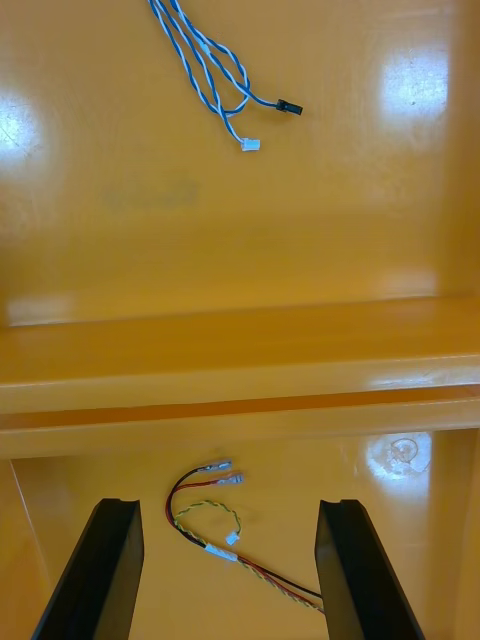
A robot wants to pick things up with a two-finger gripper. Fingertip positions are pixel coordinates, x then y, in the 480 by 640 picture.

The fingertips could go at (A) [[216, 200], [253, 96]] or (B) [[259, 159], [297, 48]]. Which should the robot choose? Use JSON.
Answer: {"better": "B", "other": "slips"}

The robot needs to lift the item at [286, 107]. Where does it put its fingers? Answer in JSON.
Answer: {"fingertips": [[266, 133], [284, 76]]}

